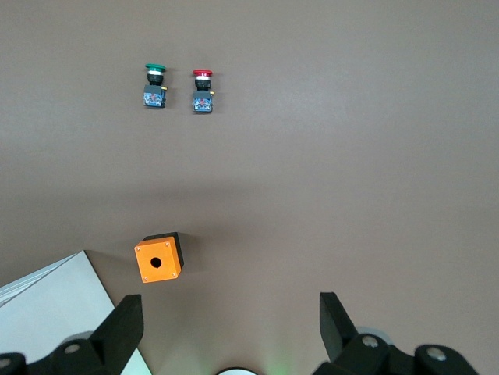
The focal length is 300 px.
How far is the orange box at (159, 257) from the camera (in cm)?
60.0
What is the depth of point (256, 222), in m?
0.647
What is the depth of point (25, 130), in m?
0.614
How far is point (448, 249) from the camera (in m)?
0.654
